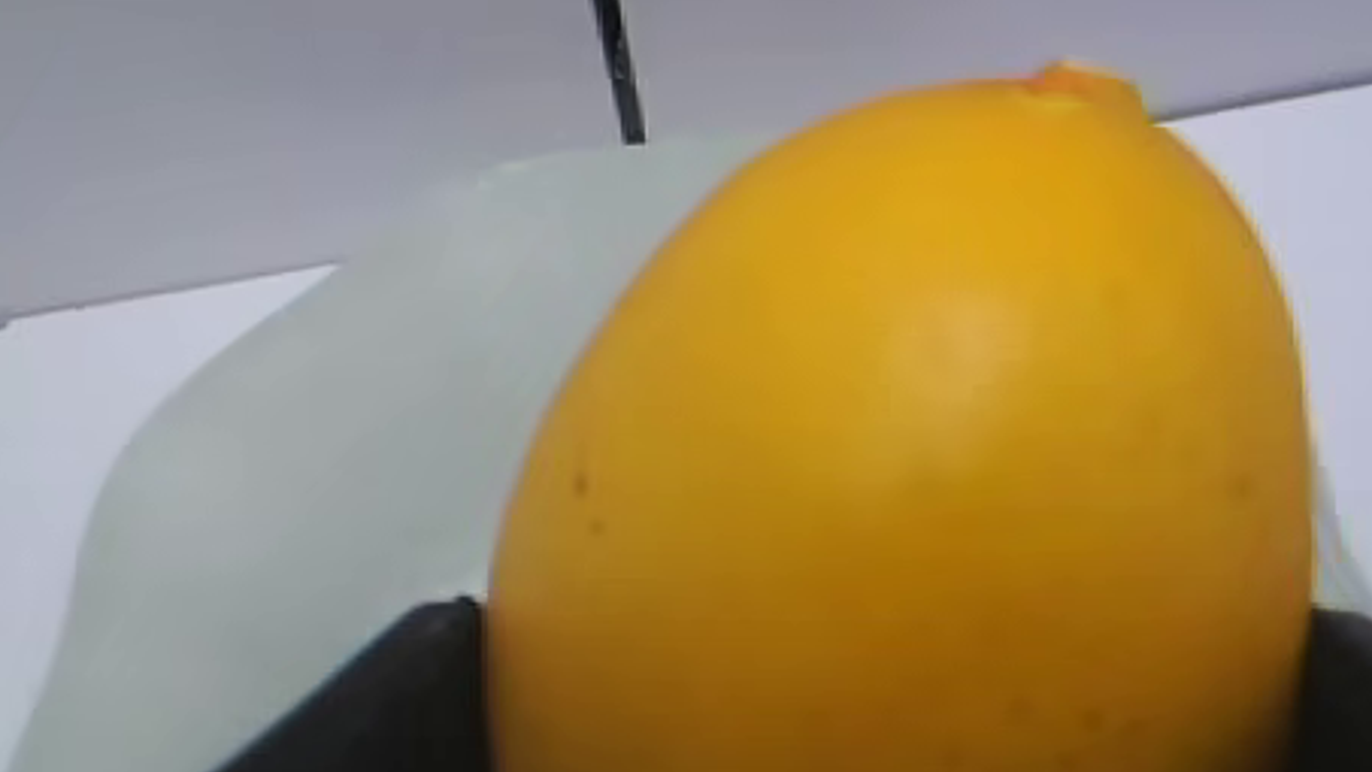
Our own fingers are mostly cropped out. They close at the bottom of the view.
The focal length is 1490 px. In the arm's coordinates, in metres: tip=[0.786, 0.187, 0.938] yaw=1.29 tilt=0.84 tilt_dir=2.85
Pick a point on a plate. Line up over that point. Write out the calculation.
Plate: at (249, 522)
Spot straight below the gripper: (885, 757)
Gap right in the image ≈ -0.101 m
Gap up in the image ≈ 0.059 m
Image right, in the arm's axes = (cos(yaw), sin(yaw)) = (cos(1.29), sin(1.29)) = (0.277, 0.961)
Image up, in the arm's axes = (-sin(yaw), cos(yaw)) = (-0.961, 0.277)
Move = gap right · image right + gap up · image up = -0.101 · (0.277, 0.961) + 0.059 · (-0.961, 0.277) = (-0.085, -0.081) m
New position = tip + move = (0.786, 0.187) + (-0.085, -0.081) = (0.701, 0.106) m
Distance to move = √((-0.085)² + (-0.081)²) = 0.117 m
Already lined up (within 0.02 m)? 0.117 ≥ 0.02, so no
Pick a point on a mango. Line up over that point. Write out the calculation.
Mango: at (913, 522)
Spot straight below the gripper: (885, 757)
Gap right in the image ≈ 0.000 m
Gap up in the image ≈ 0.006 m
Image right, in the arm's axes = (cos(yaw), sin(yaw)) = (cos(1.29), sin(1.29)) = (0.277, 0.961)
Image up, in the arm's axes = (-sin(yaw), cos(yaw)) = (-0.961, 0.277)
Move = gap right · image right + gap up · image up = 0.000 · (0.277, 0.961) + 0.006 · (-0.961, 0.277) = (-0.006, 0.002) m
New position = tip + move = (0.786, 0.187) + (-0.006, 0.002) = (0.780, 0.189) m
Distance to move = √((-0.006)² + 0.002²) = 0.006 m
Already lined up (within 0.02 m)? 0.006 < 0.02, so yes
